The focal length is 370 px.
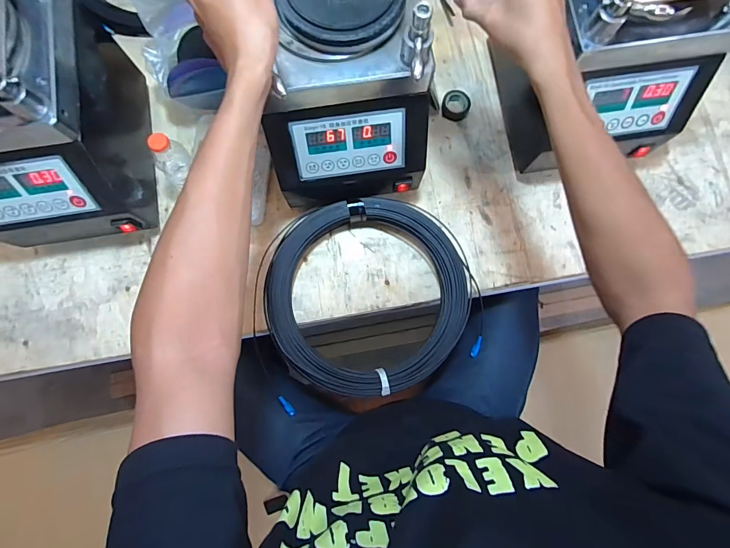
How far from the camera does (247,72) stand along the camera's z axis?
33.4 centimetres

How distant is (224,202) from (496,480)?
30.4 cm

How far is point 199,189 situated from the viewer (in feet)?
1.003

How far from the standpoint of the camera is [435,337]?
1.935ft

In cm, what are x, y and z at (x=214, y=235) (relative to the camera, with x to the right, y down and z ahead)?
(-12.1, -3.1, 30.3)

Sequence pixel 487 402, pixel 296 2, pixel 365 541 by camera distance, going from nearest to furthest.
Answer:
pixel 365 541 < pixel 296 2 < pixel 487 402

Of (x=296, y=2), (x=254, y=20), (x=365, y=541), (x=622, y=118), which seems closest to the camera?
(x=365, y=541)

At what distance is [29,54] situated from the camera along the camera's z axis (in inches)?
17.31

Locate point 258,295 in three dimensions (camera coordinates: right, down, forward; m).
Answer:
(-0.173, 0.034, 0.604)

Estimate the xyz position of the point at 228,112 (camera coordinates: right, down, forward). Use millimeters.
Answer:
(-119, -141, 327)

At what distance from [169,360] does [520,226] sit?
58.5 centimetres

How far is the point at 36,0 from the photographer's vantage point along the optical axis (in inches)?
17.64

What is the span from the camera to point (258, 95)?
0.341 metres

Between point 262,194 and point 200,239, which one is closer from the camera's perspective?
point 200,239

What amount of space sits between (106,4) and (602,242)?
36.03 inches

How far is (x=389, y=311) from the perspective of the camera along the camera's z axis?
3.984 ft

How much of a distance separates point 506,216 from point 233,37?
0.499 metres

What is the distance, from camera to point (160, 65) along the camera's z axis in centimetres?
60.1

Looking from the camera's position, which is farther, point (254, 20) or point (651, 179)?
point (651, 179)

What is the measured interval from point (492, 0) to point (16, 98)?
498 millimetres

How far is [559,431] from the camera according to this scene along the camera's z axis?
641mm

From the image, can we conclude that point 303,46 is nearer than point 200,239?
No

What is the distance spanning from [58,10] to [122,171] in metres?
0.241
